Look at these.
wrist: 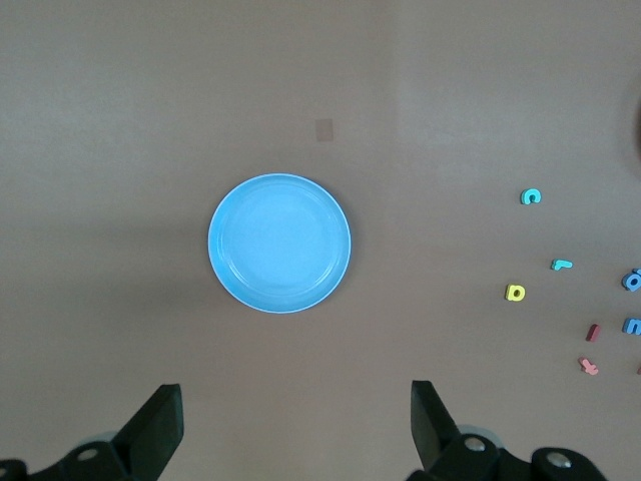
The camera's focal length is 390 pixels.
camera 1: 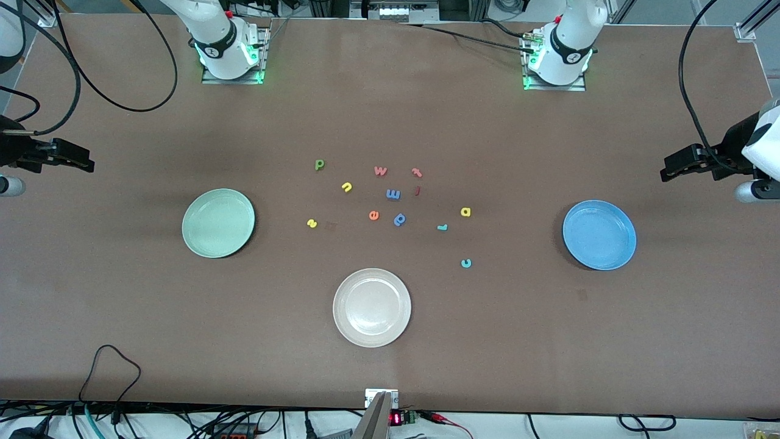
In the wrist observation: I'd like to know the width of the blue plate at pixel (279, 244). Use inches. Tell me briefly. The blue plate at pixel (279, 244) has a width of 7.8 in.
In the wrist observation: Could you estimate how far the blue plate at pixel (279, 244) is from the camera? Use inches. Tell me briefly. The blue plate at pixel (279, 244) has a depth from the camera of 22.1 in.
